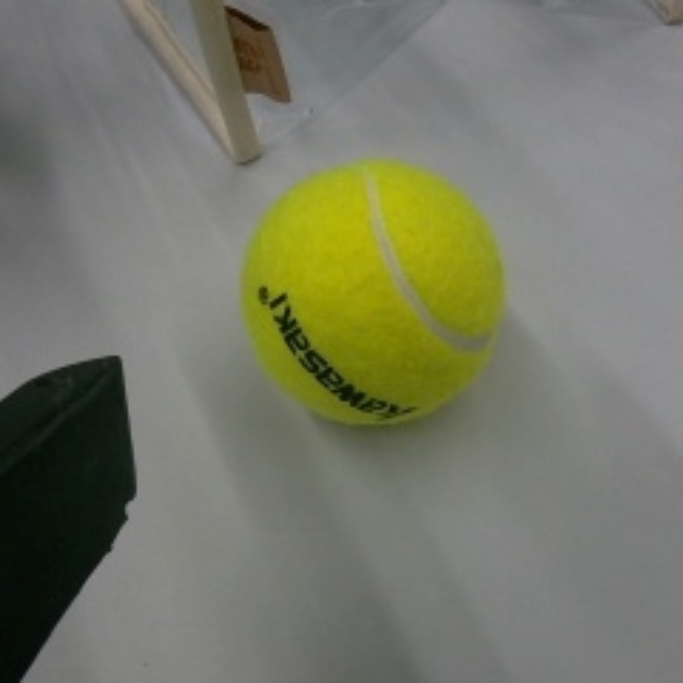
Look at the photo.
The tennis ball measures 6.0 cm across.
